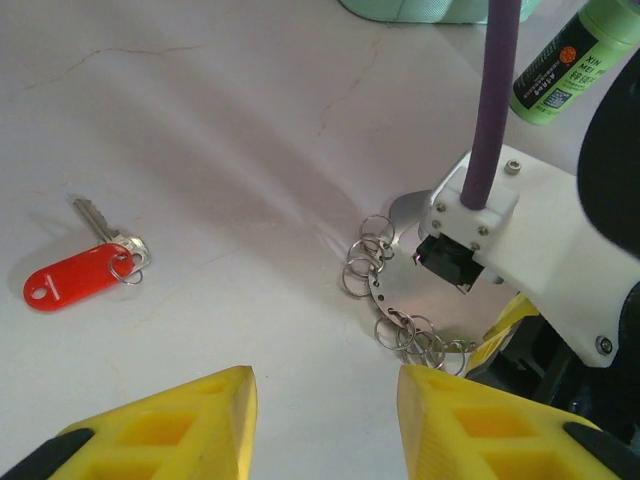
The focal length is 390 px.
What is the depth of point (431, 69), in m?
0.356
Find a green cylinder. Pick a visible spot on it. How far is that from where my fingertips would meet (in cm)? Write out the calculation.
Where the fingertips would meet: pixel (327, 385), depth ≈ 9.4 cm
Green cylinder: pixel (603, 30), depth ≈ 28.8 cm
Forward = object depth - fingertip depth = 28.8 - 9.4 = 19.4 cm
Right of the fingertips ≈ 20.7 cm
Down from the fingertips ≈ -18.9 cm
Straight-line distance = √(forward² + right² + down²) = √(19.4² + 20.7² + (-18.9)²) = 34.1 cm
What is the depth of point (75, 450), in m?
0.061
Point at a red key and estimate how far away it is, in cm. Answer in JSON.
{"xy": [81, 275], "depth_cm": 18.8}
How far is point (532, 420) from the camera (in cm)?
6.5
